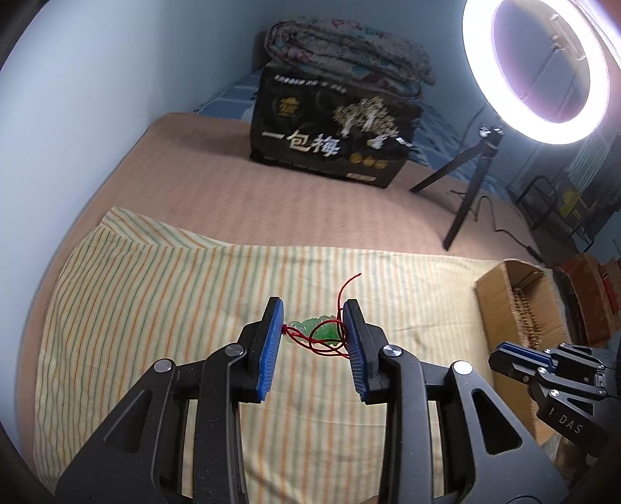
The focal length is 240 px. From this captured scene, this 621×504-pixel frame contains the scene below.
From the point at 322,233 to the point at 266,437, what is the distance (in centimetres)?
22.5

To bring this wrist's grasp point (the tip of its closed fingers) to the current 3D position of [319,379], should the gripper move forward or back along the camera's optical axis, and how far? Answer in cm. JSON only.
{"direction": "forward", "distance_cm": 4.9}

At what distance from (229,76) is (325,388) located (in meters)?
0.849

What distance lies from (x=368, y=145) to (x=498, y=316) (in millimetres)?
293

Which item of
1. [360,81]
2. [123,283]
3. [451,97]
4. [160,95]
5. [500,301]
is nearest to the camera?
[123,283]

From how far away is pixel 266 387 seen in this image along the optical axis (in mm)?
67

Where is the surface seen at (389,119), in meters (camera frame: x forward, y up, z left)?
(0.292, 0.177, -0.110)

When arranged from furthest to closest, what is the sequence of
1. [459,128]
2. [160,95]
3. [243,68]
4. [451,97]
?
[459,128]
[451,97]
[243,68]
[160,95]

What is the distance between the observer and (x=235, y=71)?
24.95 inches

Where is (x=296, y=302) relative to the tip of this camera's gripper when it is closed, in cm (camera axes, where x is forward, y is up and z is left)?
(8.9, -2.0, 1.4)

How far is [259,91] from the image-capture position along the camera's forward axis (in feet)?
0.873

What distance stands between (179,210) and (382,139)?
0.948ft

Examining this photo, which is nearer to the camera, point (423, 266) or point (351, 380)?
point (351, 380)

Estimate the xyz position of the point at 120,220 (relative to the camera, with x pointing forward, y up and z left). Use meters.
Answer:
(0.214, 0.028, 0.225)

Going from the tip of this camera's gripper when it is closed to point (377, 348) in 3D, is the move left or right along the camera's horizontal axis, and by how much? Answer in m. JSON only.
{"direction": "right", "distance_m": 0.024}

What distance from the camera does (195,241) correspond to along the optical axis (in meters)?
0.229

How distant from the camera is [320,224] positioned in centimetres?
29.2

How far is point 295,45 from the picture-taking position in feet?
2.257

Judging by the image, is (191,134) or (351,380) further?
(191,134)

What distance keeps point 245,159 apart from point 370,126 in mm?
190

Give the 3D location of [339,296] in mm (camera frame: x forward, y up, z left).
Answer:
(231, -51, -28)

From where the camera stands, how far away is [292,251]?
0.251m

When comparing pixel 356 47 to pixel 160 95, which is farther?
pixel 356 47

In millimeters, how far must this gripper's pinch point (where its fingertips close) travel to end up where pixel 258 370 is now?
65

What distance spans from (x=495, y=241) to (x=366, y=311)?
1.173 feet

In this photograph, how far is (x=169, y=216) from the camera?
24.4cm

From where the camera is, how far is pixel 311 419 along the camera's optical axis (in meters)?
0.156
